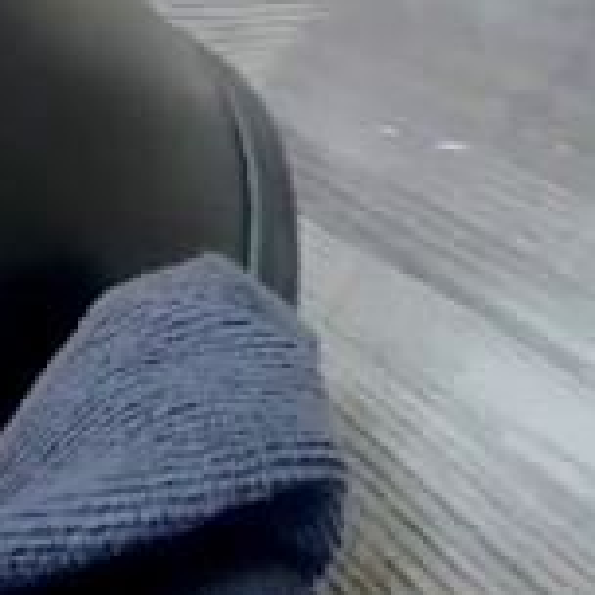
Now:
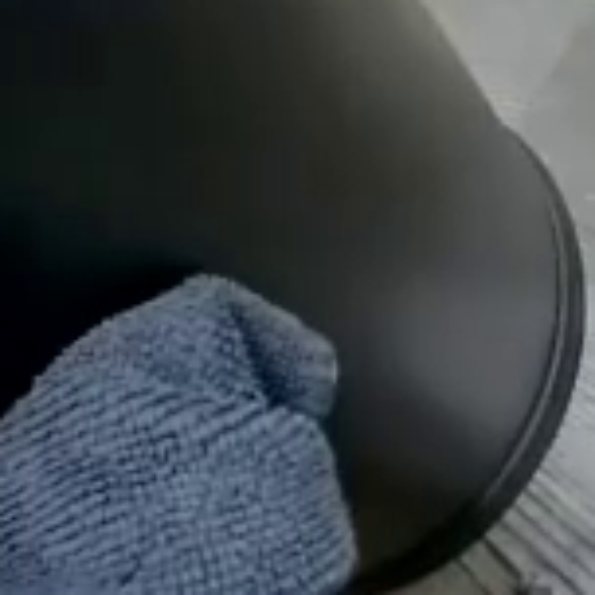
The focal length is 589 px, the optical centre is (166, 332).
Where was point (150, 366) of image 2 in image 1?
moved
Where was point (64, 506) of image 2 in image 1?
moved
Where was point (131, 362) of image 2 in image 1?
moved
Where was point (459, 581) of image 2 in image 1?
out of view
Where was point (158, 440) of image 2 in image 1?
moved
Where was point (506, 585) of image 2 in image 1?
out of view
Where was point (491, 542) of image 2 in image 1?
out of view
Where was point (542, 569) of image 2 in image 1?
out of view
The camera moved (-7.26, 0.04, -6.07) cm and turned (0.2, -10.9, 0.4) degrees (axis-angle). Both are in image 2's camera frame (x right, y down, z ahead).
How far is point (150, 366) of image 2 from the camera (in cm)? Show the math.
Same point in image 1: it moved, so can't triangulate
Depth ~ 7.9 cm
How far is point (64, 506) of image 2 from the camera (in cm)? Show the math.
Same point in image 1: it moved, so can't triangulate
Depth ~ 7.5 cm
